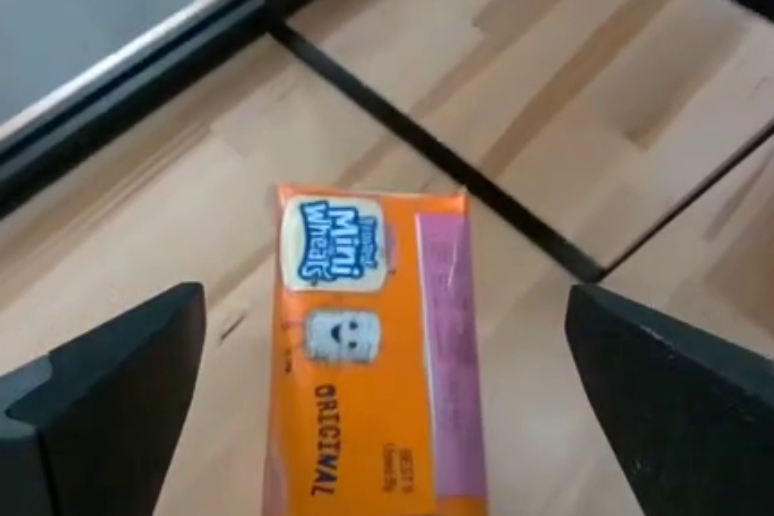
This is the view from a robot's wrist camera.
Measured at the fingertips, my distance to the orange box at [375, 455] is 1.0 in.
